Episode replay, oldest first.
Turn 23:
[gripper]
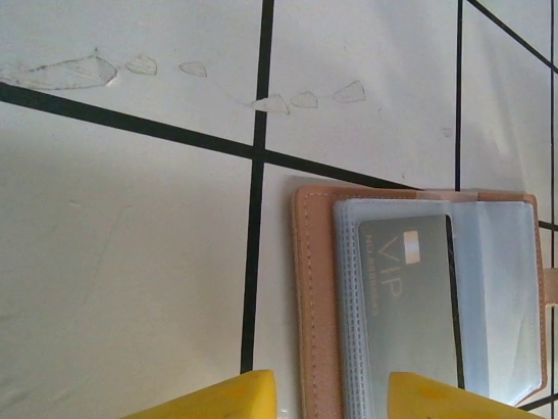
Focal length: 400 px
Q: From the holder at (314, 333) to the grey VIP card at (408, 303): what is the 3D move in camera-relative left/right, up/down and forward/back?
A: right 0.031 meters; up 0.007 meters; forward 0.016 meters
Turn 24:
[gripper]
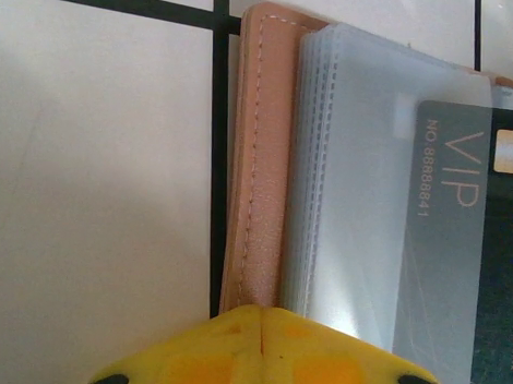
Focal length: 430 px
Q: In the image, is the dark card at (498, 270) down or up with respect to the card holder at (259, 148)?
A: down
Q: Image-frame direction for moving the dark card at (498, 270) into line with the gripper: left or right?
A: left
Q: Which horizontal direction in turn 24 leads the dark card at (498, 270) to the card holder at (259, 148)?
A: left
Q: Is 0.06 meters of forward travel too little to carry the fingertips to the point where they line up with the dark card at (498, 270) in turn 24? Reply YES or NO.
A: NO
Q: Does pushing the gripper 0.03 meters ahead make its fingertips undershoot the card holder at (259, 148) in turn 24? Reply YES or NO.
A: NO
